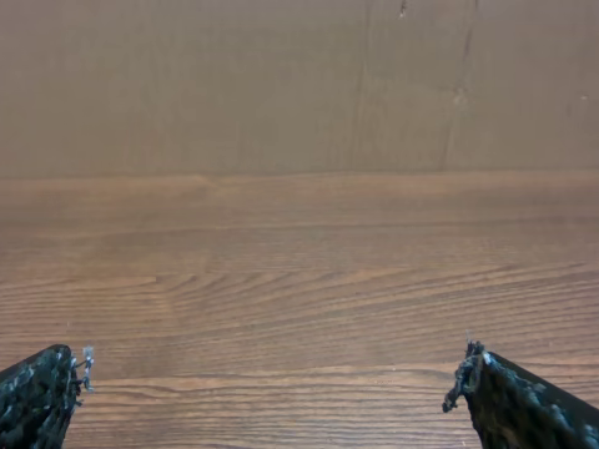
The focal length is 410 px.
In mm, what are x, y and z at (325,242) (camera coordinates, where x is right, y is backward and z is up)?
(28, -458, -20)

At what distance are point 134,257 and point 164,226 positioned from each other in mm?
68

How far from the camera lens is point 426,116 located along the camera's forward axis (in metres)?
0.611

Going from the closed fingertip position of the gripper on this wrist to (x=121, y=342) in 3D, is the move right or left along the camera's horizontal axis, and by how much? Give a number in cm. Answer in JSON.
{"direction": "left", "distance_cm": 13.6}

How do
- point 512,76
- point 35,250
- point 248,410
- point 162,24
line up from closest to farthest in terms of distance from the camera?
point 248,410
point 35,250
point 162,24
point 512,76

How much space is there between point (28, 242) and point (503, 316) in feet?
1.606

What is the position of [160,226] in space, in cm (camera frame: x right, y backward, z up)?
(-16.6, -47.6, -0.2)

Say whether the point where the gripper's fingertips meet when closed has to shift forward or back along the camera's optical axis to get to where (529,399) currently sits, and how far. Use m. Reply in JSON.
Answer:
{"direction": "back", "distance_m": 0.020}

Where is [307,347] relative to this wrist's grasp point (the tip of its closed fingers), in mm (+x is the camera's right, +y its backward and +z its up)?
(12, -227, -63)

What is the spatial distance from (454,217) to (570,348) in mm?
216

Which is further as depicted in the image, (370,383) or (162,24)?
(162,24)

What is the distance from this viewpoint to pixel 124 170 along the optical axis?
0.599 m

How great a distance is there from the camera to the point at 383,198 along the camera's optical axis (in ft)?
1.833

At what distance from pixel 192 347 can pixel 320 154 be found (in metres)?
0.384

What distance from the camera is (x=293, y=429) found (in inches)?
10.29

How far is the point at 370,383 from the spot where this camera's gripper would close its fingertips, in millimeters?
224

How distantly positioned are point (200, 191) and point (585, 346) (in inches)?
17.94

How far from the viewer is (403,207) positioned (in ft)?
1.766

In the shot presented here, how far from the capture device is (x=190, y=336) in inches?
12.85

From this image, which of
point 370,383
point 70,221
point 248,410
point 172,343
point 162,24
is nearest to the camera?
point 248,410

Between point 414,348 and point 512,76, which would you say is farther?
point 512,76

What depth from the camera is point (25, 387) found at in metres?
0.073

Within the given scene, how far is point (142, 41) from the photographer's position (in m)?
0.523

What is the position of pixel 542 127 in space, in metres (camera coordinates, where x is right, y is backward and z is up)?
(0.371, -0.639, 0.148)

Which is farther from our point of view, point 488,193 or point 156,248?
point 488,193

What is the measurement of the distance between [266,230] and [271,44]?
0.844 ft

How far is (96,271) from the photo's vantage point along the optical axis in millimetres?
396
